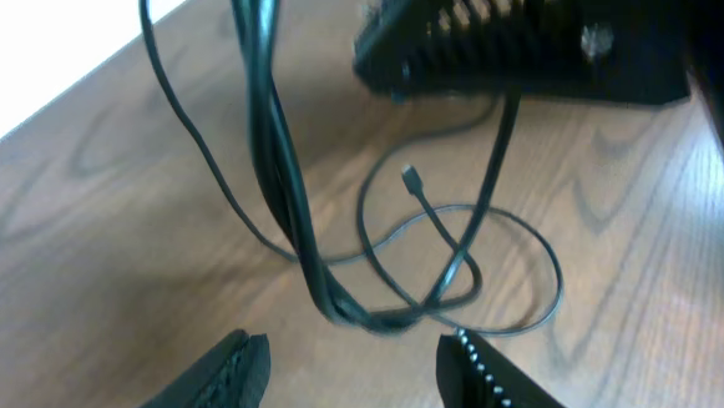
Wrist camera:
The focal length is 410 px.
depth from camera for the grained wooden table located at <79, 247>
Around 35.6 centimetres
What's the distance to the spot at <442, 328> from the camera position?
Around 33.4 centimetres
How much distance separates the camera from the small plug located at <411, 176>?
Around 40.8 centimetres
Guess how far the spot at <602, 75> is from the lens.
Around 9.2 centimetres
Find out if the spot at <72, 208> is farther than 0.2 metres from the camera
Yes
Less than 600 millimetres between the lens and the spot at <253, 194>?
Yes
